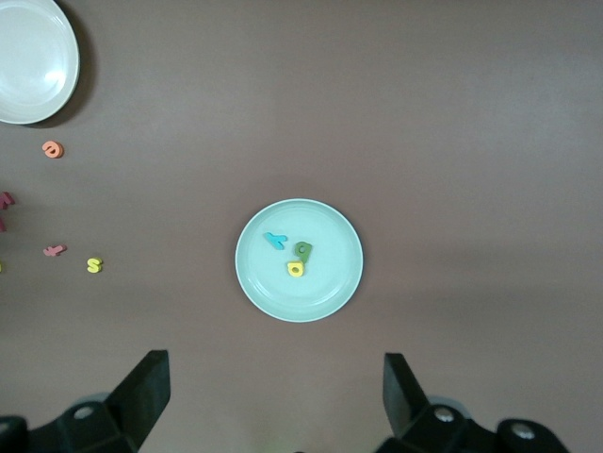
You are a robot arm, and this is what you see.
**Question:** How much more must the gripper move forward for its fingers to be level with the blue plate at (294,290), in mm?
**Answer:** Approximately 424 mm

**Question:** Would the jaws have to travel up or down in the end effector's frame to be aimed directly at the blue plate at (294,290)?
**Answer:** Down

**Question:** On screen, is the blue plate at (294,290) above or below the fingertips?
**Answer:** Above

